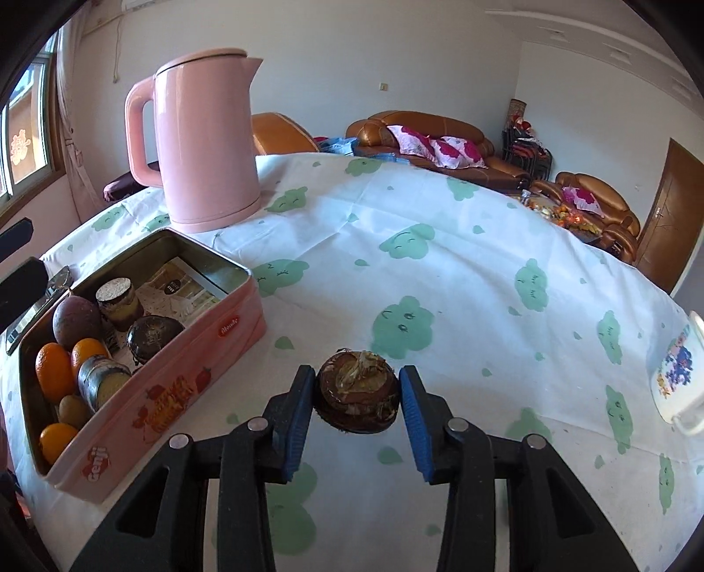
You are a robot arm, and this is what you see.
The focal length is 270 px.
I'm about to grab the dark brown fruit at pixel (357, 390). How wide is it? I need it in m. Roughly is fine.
0.04 m
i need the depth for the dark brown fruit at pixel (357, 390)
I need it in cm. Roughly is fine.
11 cm
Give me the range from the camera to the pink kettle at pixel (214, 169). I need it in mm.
256 mm
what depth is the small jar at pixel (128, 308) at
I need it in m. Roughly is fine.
0.16 m
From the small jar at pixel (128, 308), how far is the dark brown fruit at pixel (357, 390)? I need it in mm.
197 mm
